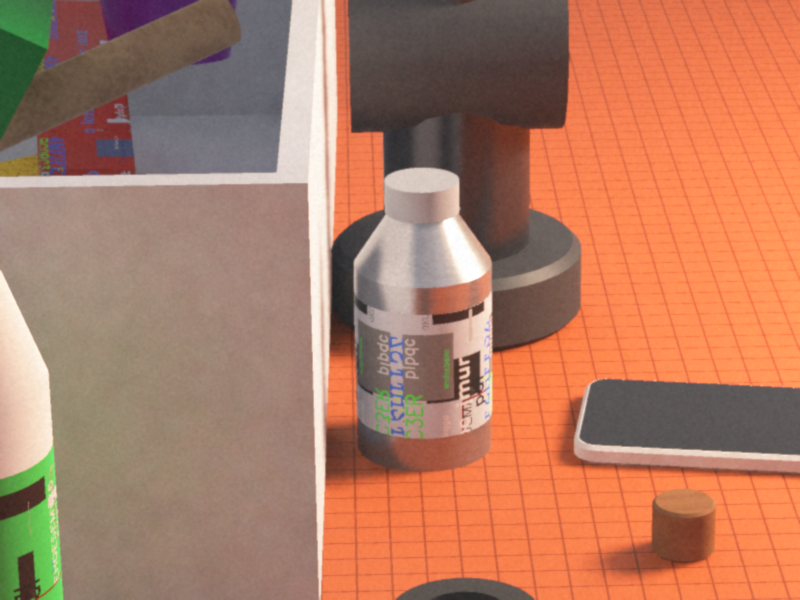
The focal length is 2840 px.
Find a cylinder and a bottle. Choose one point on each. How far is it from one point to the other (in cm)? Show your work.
Cylinder: at (683, 525), depth ≈ 107.3 cm
Bottle: at (423, 330), depth ≈ 113.5 cm
Offset in the image plane ≈ 12.2 cm
Depth offset = 113.5 - 107.3 = 6.2 cm
Distance = √(offset in the image plane² + depth offset²) = √(12.2² + 6.2²) = 13.7 cm
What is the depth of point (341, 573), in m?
1.076
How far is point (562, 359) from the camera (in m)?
1.265
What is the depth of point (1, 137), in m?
1.226
